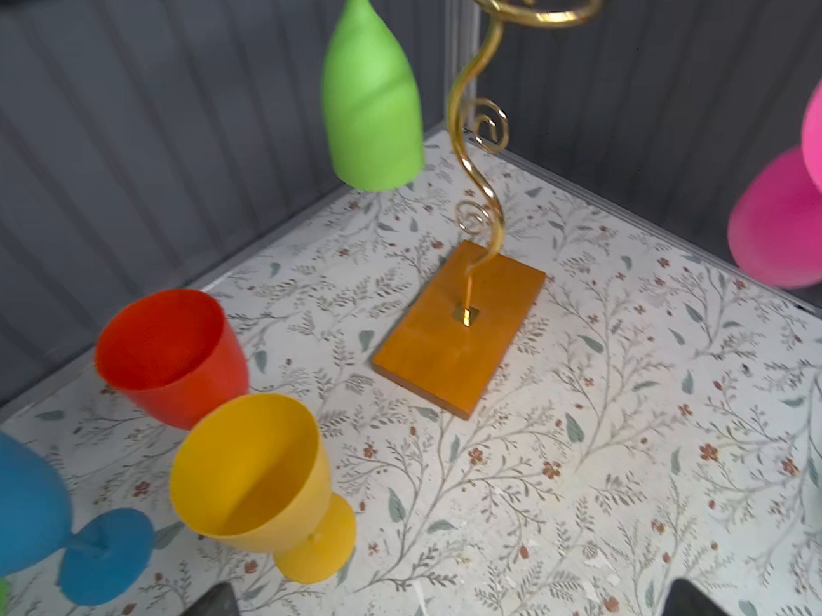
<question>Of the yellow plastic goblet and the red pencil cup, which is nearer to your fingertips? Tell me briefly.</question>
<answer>Go with the yellow plastic goblet.</answer>
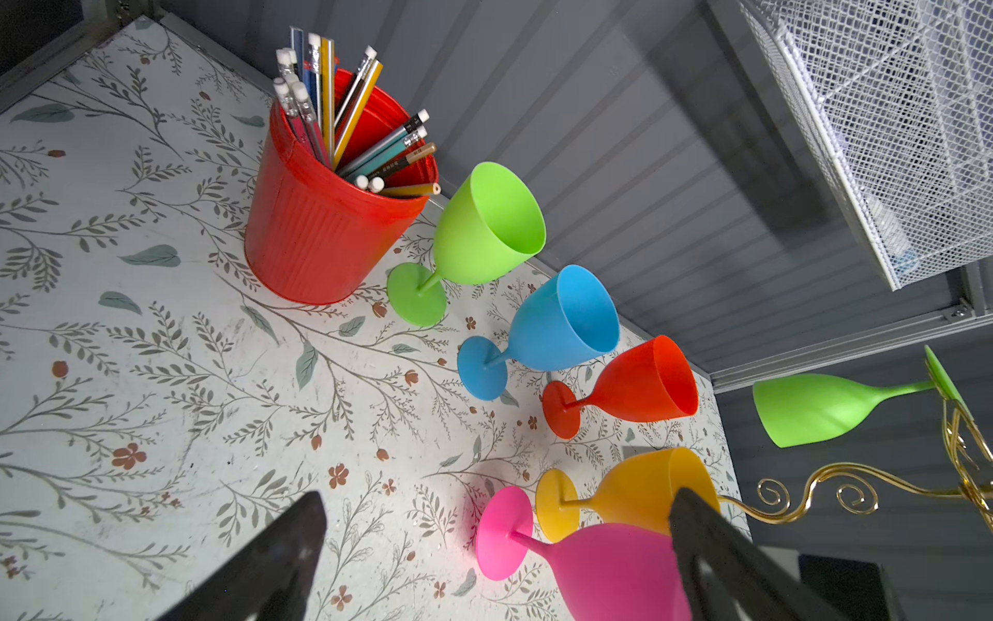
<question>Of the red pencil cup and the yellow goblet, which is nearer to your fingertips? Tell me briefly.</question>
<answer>Go with the red pencil cup.</answer>
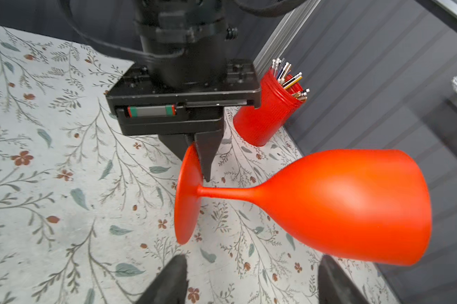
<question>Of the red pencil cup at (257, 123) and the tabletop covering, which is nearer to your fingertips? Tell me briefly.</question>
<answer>Go with the tabletop covering.</answer>
